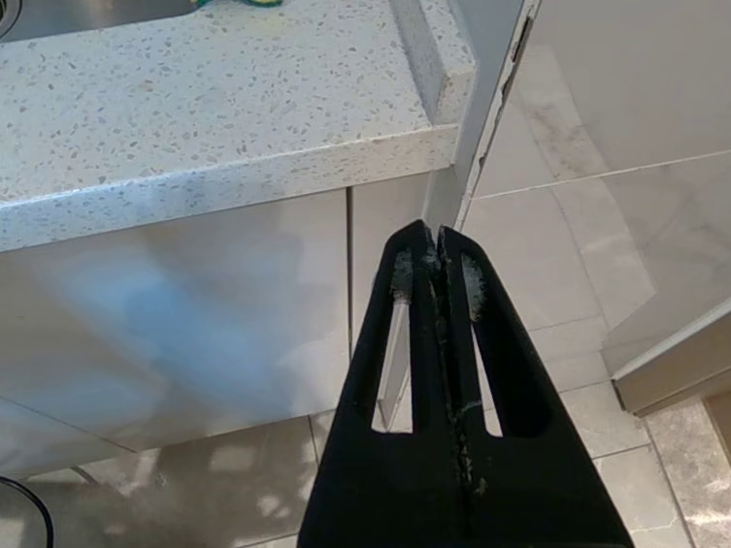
**Question:** Judging from the image, how far is the spot at (201, 306) from the spot at (630, 133)? Give it in meters. Leave out the unit.
**Answer:** 0.337

**Question:** What is the depth value of the spot at (266, 86)? Give it in meters. Leave out the unit.
**Answer:** 0.323

**Question:** Which one's nearer, the spot at (166, 124) or the spot at (201, 306)?
**Answer:** spot at (166, 124)

**Question:** What's the z-distance of the spot at (394, 119) from the camera? Give it in meters. Leave out the unit.
**Answer:** 0.319

**Question:** I'd like the distance from the camera to the spot at (233, 54). Give it in meters. Leave out the unit.
**Answer:** 0.331

**Question:** What's the depth of the spot at (605, 35) in this frame? Give it in meters. Leave out the unit.
**Answer:** 0.253

